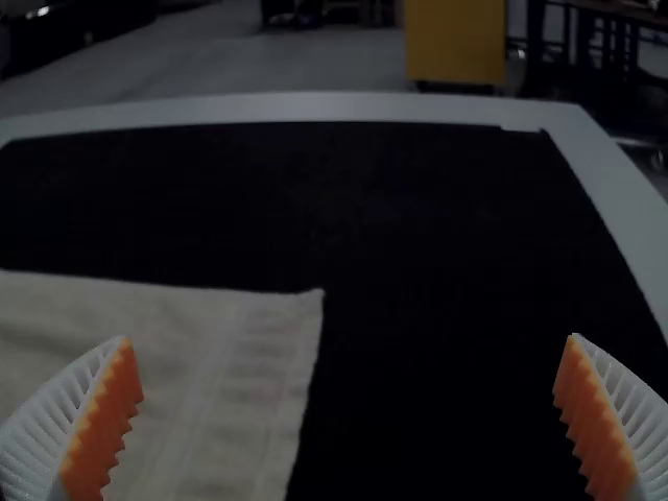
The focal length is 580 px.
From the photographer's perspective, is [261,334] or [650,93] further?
[650,93]

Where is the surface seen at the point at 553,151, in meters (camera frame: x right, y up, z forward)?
(0.313, 0.164, 0.785)

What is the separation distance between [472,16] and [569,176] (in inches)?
114.38

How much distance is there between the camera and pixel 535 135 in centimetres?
85.4

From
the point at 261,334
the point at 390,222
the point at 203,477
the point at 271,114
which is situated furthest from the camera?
the point at 271,114

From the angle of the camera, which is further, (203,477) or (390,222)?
(390,222)

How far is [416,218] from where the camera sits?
59.5cm

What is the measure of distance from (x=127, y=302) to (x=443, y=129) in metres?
0.58

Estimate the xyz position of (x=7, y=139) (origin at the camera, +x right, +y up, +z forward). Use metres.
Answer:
(-0.714, 0.265, 1.001)

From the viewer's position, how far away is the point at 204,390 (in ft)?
1.22

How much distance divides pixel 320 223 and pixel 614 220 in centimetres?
33.3

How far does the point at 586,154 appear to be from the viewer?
0.78m

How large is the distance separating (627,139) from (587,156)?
2.46 metres

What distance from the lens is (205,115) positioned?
99.2 centimetres

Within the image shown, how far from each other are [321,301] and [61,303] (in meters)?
0.24

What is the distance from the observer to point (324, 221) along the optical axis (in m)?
0.59

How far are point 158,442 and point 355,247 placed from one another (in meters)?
0.28

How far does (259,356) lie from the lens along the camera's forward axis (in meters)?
0.41

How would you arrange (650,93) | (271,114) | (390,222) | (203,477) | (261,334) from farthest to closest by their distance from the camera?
(650,93) → (271,114) → (390,222) → (261,334) → (203,477)

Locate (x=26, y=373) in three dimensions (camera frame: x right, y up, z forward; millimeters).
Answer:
(-245, -86, 375)

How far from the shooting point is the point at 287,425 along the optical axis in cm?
34.5

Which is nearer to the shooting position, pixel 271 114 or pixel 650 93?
pixel 271 114

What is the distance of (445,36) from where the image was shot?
10.826ft
